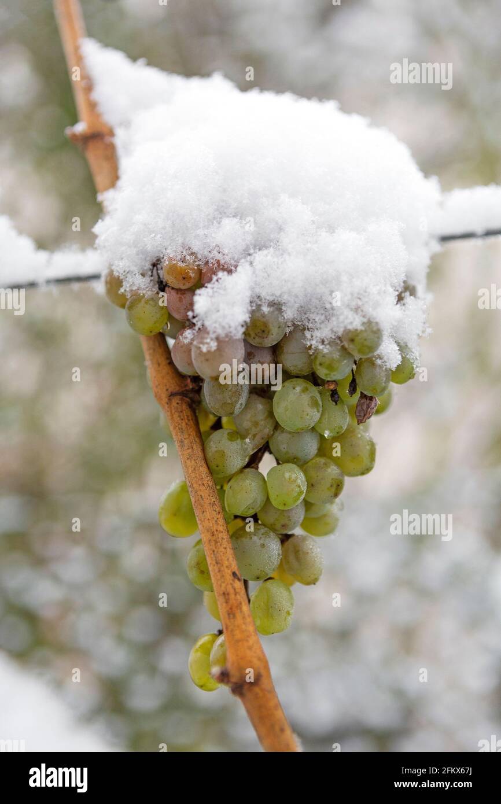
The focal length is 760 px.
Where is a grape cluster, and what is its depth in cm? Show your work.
Position in the image: (276, 428)
Endpoints: (218, 264), (272, 630)
Span in pixels = sqrt((272 - 218)^2 + (630 - 264)^2) = 370 px
Real span ≈ 9.9 cm
Distance = focal length * real span / span in pixels = 760 * 9.9 / 370 = 20.3 cm
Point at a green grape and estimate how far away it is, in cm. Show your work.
Position in the image: (255, 421)
Endpoints: (253, 451), (257, 394)
Span in pixels = sqrt((257 - 253)^2 + (451 - 394)^2) = 57 px
Real span ≈ 1.5 cm
Distance = focal length * real span / span in pixels = 760 * 1.5 / 57 = 20.0 cm
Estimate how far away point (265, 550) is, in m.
0.201
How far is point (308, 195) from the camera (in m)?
0.197
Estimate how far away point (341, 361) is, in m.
0.189
